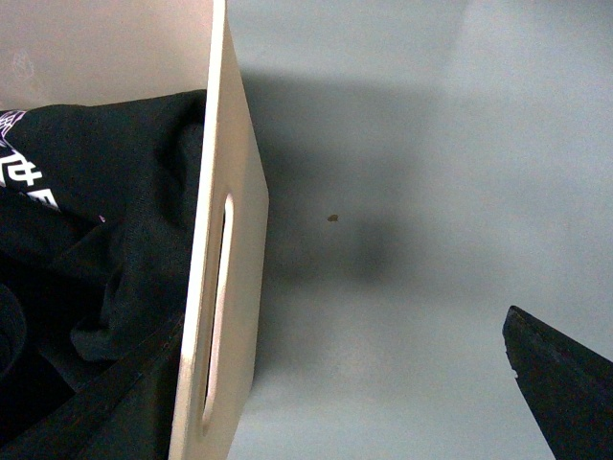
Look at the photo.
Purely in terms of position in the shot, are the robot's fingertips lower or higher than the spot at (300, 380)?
Higher
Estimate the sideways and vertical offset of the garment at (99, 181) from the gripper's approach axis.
14.0 centimeters left, 2.1 centimeters down
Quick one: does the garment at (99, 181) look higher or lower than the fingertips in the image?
Higher
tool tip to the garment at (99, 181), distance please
About 20.4 centimeters
